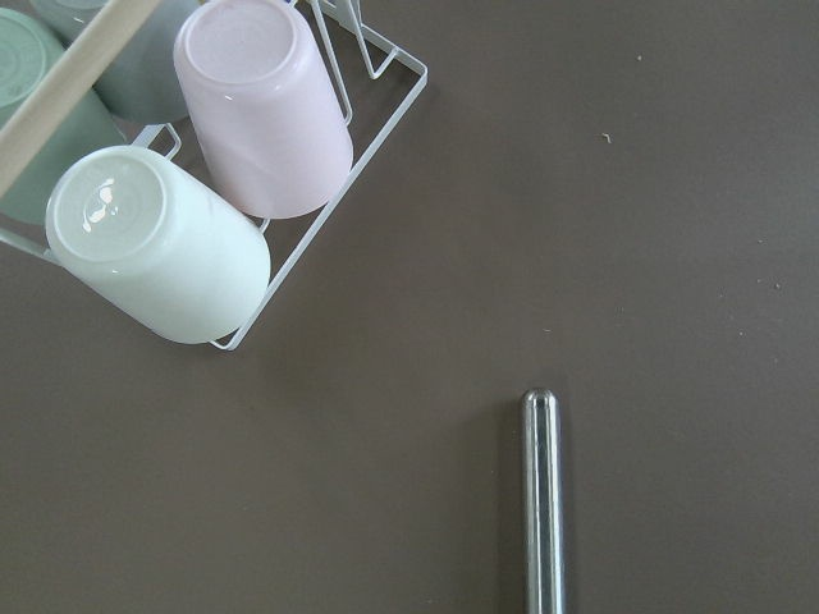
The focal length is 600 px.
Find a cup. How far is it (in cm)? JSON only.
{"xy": [151, 239], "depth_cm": 22.7}
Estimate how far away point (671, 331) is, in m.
0.390
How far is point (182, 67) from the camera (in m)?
0.238
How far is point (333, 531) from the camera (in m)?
0.371
